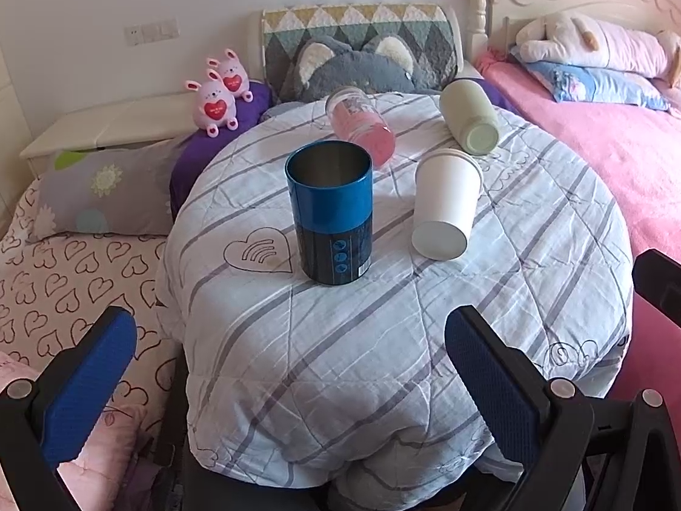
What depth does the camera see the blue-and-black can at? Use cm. Approximately 31.0 cm.
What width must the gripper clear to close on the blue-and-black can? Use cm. Approximately 6.2 cm.
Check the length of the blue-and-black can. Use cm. Approximately 12.2 cm.
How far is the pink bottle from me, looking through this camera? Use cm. Approximately 46.4 cm.
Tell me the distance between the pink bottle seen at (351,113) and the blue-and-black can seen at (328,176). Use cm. Approximately 18.5 cm.
